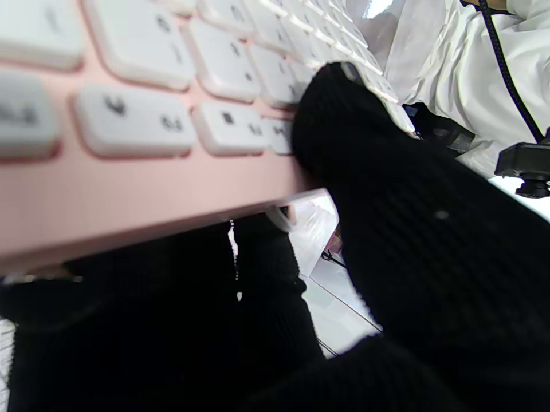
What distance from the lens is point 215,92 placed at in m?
0.08

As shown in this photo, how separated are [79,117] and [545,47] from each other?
107.1 cm

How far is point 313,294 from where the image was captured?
2.649 ft

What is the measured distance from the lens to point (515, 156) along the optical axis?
222mm

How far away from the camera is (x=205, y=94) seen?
0.264ft

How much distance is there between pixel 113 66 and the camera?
0.06 metres

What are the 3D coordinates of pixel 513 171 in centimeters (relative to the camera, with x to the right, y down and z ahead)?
(15.5, -2.2, 23.0)

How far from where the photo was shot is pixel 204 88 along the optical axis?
8.0cm

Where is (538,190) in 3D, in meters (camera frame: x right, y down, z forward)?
(0.170, -0.010, 0.230)

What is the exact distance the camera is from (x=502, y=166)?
238 millimetres

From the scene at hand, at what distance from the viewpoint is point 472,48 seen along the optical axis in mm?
851

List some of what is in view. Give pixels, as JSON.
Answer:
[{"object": "keyboard", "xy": [44, 131]}]
